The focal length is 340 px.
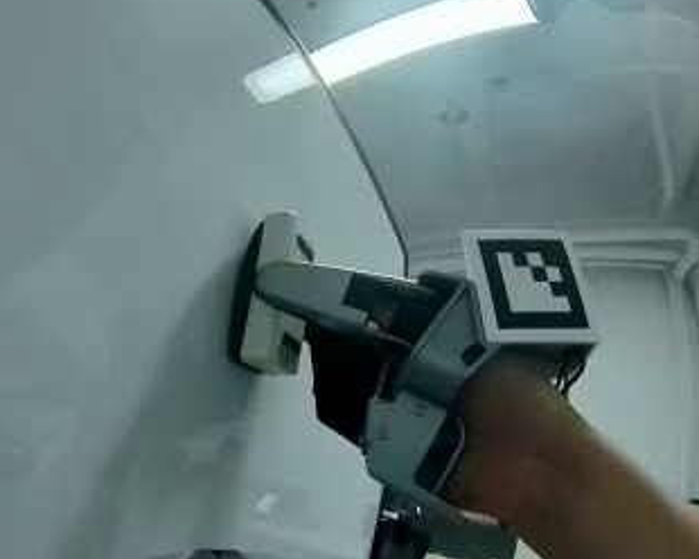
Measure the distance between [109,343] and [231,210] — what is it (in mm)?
142

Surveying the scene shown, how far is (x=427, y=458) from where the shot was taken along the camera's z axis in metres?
0.17

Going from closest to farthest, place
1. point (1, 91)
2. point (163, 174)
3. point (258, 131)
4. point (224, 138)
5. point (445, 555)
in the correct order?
point (1, 91), point (163, 174), point (224, 138), point (258, 131), point (445, 555)

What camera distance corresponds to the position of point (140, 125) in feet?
0.59

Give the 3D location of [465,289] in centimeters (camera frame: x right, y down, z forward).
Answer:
(5.9, 0.4, 18.4)

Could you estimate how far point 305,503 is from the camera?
307 mm

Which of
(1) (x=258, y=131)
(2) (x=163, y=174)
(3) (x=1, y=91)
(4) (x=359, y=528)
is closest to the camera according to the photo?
(3) (x=1, y=91)

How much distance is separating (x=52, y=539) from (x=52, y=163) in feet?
0.61

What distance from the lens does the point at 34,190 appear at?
11.4 centimetres

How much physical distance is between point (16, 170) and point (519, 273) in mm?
243

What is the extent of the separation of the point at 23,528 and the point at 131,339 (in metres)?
0.11

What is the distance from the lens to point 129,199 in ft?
0.54

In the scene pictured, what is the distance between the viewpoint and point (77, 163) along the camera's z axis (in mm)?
137

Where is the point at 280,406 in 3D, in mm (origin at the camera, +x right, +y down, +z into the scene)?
(-56, 110, 281)

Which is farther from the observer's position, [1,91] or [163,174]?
[163,174]

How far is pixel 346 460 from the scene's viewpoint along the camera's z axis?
41.8cm

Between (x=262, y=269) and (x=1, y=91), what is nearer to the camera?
(x=1, y=91)

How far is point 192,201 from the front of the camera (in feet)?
0.70

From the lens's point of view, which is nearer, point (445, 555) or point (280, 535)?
point (280, 535)

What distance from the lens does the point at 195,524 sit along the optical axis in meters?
0.17

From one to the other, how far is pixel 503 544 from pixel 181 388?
242.0 centimetres

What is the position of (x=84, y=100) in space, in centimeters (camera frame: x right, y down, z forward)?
(-12.8, -10.8, 14.5)

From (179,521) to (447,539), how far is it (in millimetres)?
2318
